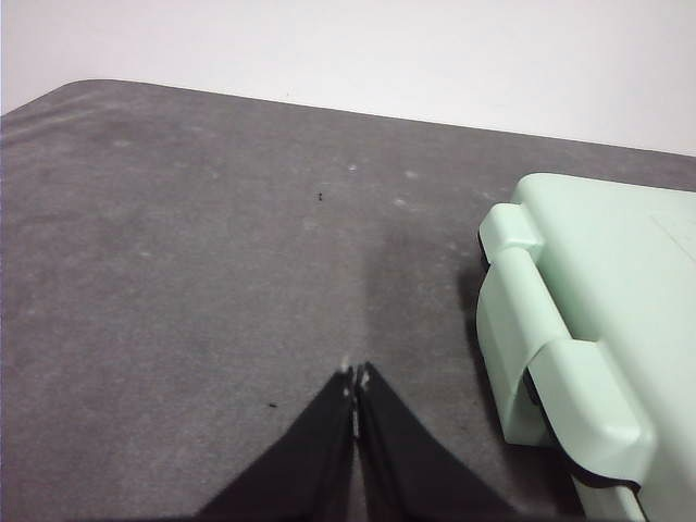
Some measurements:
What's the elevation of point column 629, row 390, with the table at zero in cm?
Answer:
8.1
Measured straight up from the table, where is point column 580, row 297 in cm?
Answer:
8.1
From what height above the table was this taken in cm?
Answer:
20.6
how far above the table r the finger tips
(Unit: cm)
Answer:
11.4
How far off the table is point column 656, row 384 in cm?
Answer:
8.6
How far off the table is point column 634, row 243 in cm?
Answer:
8.8
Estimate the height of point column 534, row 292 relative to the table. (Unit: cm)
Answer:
7.3
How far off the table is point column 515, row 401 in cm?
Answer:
3.6
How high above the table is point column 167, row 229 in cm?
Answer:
0.0
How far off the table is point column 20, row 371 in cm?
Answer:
0.0
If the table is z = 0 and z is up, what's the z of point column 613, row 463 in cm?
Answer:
6.6
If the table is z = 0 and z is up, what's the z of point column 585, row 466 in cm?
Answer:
6.0
